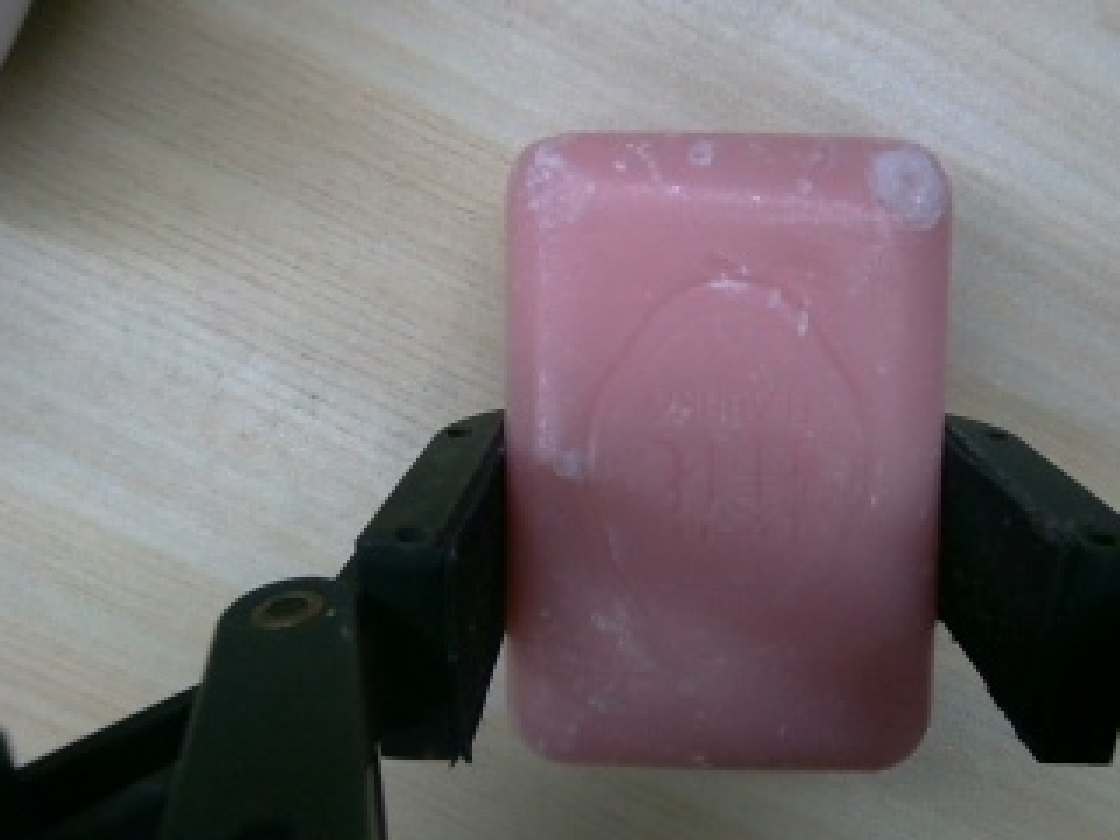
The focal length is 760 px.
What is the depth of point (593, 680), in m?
0.08
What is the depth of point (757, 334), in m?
0.07
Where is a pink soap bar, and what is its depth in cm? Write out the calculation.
Pixel: (729, 260)
Edges: (721, 765), (731, 139)
Size in the image = sqrt((731 - 721)^2 + (765 - 139)^2) = 626 px
Physical size: about 6.4 cm
Distance from the camera = focal length * physical size / size in the image = 760 * 6.4 / 626 = 7.8 cm
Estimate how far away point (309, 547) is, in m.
0.12
